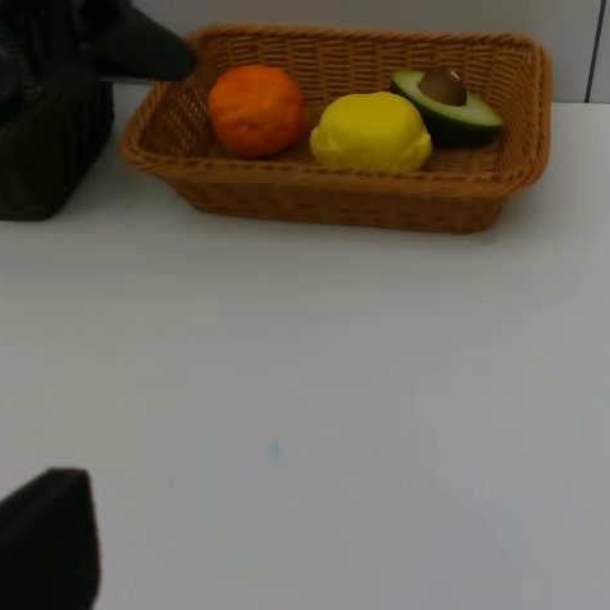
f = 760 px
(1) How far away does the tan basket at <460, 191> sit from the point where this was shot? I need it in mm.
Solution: 487 mm.
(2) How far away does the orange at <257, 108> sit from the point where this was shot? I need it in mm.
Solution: 564 mm.
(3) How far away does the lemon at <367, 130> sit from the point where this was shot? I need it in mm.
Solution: 531 mm.
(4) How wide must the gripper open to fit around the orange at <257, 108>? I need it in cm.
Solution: 7.0 cm.
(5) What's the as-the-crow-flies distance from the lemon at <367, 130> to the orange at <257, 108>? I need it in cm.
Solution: 9.1 cm.
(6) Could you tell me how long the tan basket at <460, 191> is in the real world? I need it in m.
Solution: 0.294 m.
